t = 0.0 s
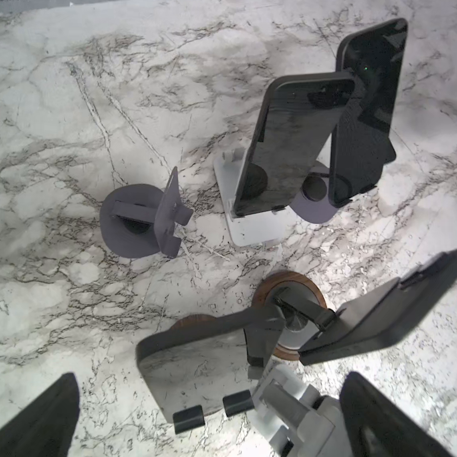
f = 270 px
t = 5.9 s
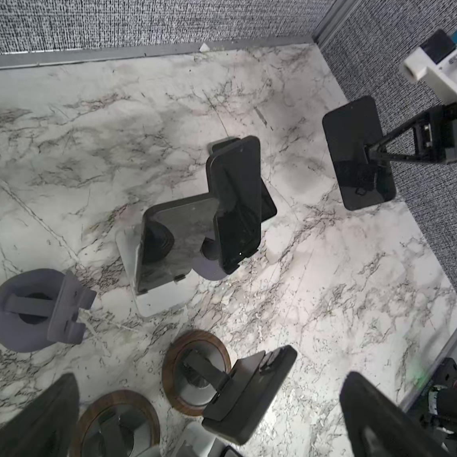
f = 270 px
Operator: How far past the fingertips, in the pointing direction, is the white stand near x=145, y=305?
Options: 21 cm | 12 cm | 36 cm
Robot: 21 cm
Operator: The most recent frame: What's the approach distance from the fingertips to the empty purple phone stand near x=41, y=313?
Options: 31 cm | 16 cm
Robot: 16 cm
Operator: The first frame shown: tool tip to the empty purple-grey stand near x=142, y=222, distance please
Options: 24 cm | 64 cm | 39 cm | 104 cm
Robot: 24 cm
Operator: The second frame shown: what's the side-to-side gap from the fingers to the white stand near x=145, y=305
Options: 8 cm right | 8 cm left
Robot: 8 cm left
